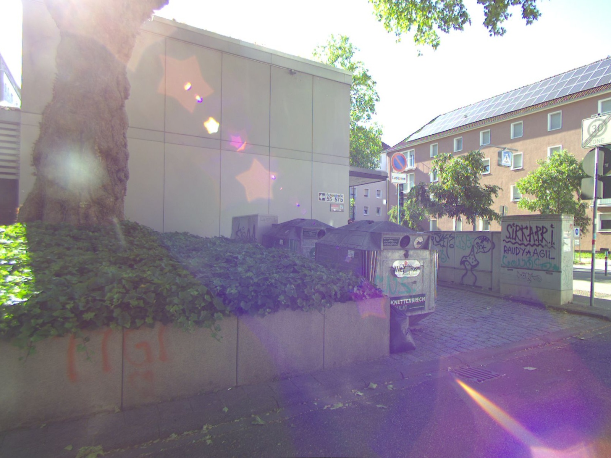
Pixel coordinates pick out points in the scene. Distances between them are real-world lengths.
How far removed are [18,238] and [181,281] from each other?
2.90 meters

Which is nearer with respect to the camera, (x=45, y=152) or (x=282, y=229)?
(x=45, y=152)

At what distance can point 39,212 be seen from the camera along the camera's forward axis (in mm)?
6229

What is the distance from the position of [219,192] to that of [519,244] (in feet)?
28.3

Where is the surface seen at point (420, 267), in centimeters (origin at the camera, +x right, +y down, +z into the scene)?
(176, 57, 567)

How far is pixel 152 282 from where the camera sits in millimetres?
3633

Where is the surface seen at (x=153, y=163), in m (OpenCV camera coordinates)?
(-4.39, -1.83, 11.19)

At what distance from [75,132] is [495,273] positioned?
30.6 ft

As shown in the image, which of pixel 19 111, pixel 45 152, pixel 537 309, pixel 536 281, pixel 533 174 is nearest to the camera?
pixel 45 152

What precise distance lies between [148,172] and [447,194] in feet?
41.0

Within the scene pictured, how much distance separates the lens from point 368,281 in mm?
4991

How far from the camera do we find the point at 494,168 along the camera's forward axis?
35.6m

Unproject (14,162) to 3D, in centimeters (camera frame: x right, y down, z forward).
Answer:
(-721, -158, 975)

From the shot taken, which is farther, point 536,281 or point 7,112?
point 7,112

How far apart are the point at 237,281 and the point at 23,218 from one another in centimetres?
440

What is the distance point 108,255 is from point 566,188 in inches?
992

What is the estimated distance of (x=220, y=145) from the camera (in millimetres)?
12133

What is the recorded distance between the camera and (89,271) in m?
3.74

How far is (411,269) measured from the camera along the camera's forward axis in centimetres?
561

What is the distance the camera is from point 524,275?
8361 millimetres

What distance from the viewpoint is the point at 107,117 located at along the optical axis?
6.52m

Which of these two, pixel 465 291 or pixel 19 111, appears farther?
pixel 19 111

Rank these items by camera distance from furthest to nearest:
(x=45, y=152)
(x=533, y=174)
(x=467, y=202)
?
(x=533, y=174) > (x=467, y=202) > (x=45, y=152)
